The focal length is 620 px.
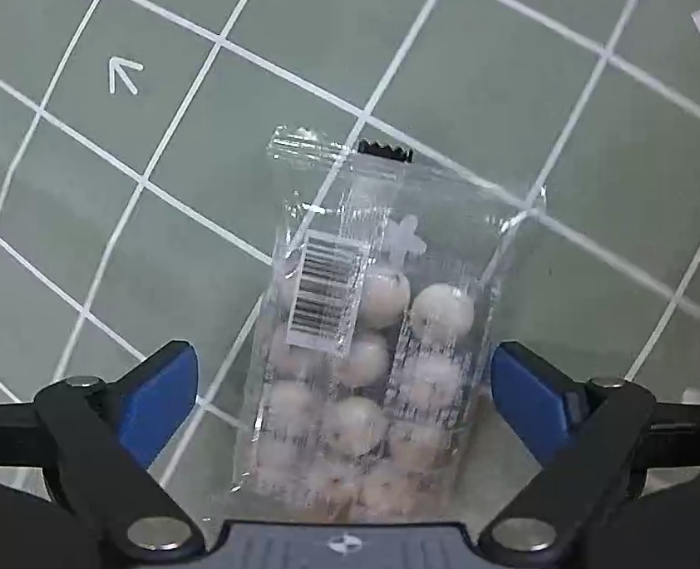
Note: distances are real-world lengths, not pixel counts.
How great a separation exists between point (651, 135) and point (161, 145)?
132 mm

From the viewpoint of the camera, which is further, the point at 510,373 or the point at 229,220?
the point at 229,220

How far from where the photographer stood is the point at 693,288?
14.1 cm

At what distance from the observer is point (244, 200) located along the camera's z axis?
0.163 meters

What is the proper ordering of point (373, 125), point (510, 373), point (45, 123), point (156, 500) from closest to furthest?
1. point (156, 500)
2. point (510, 373)
3. point (373, 125)
4. point (45, 123)

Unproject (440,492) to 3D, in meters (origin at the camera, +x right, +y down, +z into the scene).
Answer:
(0.024, 0.055, 0.157)

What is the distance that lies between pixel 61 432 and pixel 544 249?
0.115m

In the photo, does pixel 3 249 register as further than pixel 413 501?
Yes

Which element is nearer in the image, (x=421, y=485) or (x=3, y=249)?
(x=421, y=485)

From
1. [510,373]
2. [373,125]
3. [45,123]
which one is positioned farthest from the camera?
[45,123]

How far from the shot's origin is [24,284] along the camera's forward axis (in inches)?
7.20

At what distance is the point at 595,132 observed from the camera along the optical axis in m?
0.142

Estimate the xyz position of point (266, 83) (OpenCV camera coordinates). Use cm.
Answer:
(-2.2, -5.3, 15.9)

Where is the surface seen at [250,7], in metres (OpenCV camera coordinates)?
(-0.028, -0.076, 0.157)

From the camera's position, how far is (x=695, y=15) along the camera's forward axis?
132 mm

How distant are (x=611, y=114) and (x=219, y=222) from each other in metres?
0.107

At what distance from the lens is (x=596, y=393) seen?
0.105 meters

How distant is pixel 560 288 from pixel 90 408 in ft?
0.363

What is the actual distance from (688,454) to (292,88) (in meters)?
0.127

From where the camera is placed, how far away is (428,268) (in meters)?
0.154

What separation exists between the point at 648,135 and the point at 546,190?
0.100 ft

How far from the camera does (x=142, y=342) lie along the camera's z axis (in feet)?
0.573

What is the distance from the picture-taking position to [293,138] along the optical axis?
159 mm
